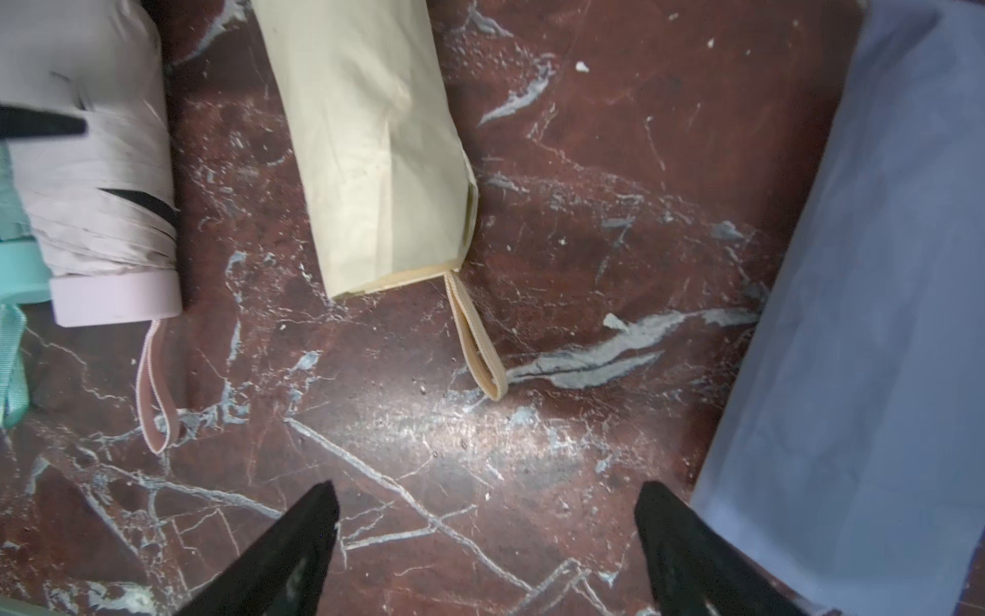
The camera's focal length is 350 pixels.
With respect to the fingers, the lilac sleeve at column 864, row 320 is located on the right.
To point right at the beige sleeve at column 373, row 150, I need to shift 3.8 cm to the left and 7.9 cm up.
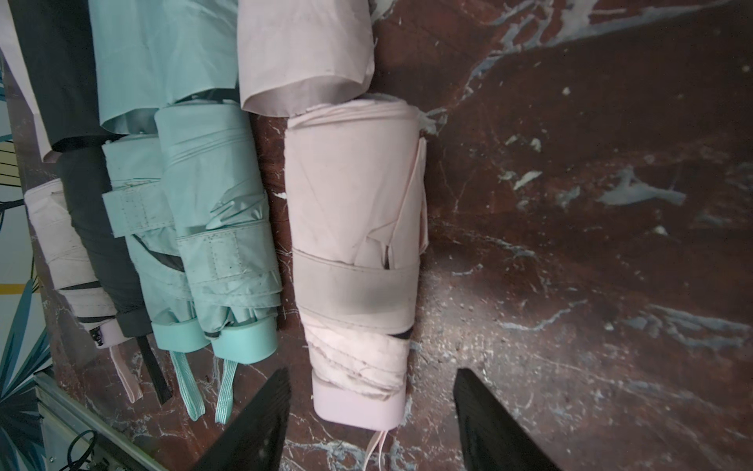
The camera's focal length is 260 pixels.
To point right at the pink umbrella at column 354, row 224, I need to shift 0.8 cm to the left and 3.9 cm up.
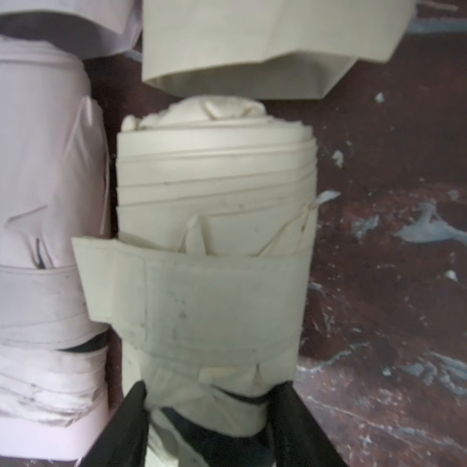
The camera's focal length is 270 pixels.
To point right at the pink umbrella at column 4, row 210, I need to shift 6.6 cm to the left and 5.6 cm up.
